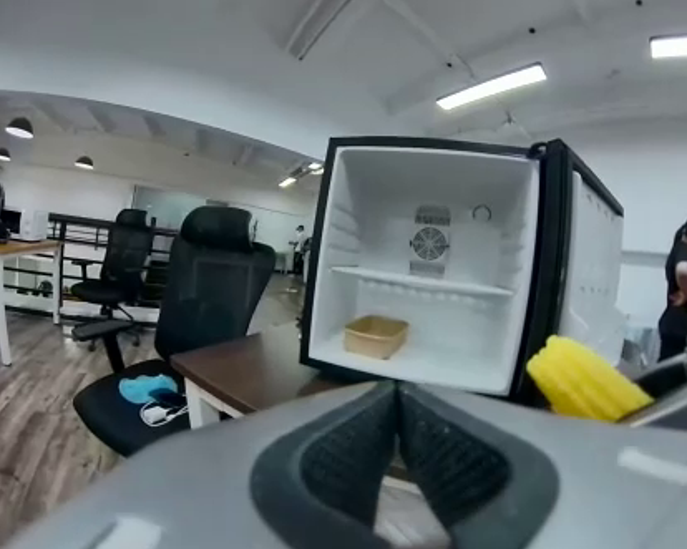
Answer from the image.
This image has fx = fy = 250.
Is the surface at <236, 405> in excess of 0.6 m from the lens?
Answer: no
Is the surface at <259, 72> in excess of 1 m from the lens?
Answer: yes
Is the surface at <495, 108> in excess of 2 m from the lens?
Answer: yes
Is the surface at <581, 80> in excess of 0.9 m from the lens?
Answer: yes
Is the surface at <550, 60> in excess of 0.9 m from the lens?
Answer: yes
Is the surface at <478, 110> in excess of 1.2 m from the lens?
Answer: yes
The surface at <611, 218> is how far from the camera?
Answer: 0.38 m
